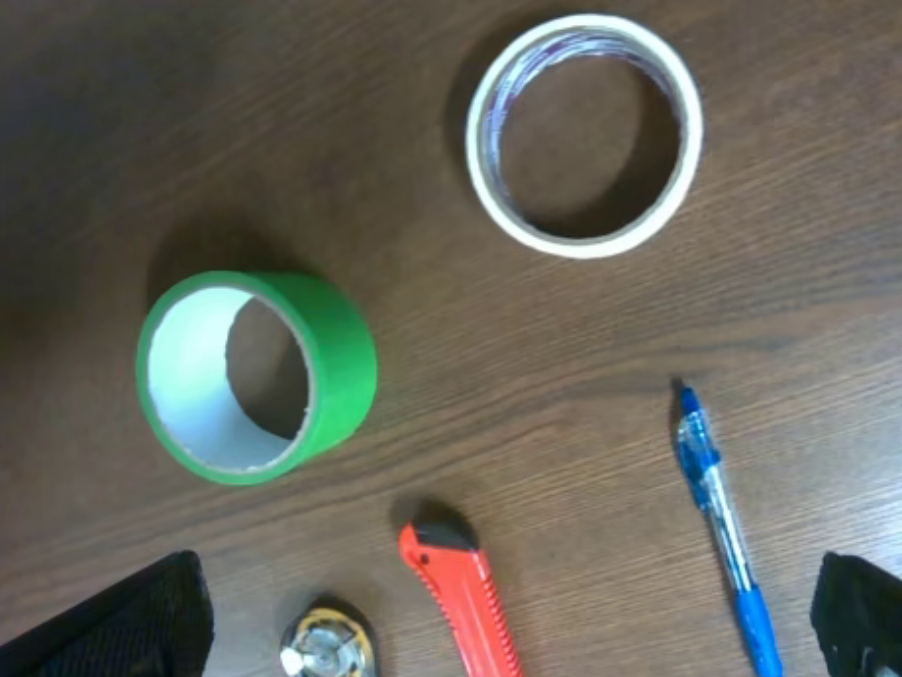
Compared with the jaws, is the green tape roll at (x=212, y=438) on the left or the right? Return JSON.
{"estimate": "left"}

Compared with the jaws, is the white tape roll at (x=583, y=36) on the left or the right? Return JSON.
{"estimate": "right"}

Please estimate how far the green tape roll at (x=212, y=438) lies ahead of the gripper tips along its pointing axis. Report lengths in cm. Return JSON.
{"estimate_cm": 17.1}

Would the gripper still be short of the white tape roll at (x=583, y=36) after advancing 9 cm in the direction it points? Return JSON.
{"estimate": true}

